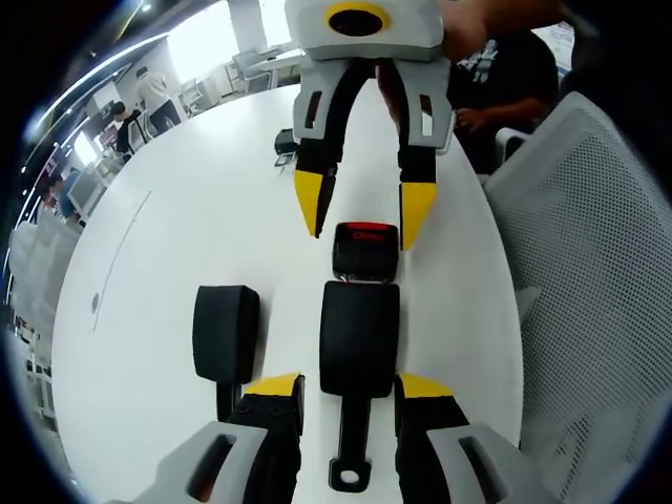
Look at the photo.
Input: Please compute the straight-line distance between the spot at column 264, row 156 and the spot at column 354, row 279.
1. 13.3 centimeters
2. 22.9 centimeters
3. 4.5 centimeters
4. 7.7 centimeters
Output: 2. 22.9 centimeters
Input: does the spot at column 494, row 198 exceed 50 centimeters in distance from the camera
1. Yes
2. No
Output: 2. No
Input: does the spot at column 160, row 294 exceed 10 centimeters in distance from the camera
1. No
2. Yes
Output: 2. Yes
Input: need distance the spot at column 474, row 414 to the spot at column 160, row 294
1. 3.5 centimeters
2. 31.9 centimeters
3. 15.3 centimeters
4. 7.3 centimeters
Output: 2. 31.9 centimeters
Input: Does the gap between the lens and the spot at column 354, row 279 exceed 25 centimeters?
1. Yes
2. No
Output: 2. No
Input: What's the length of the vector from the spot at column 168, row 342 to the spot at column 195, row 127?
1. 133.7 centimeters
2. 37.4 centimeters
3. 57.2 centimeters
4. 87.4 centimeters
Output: 3. 57.2 centimeters
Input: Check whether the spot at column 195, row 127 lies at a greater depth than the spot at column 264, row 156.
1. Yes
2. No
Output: 1. Yes
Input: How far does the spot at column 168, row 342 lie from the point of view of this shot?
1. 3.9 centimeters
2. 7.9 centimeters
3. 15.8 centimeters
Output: 3. 15.8 centimeters
